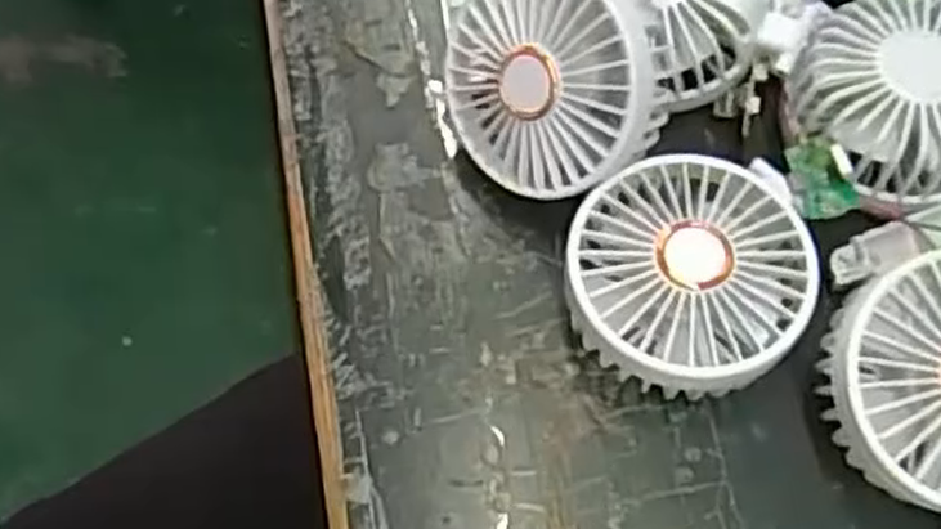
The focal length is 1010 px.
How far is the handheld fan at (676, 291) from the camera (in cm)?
37.8
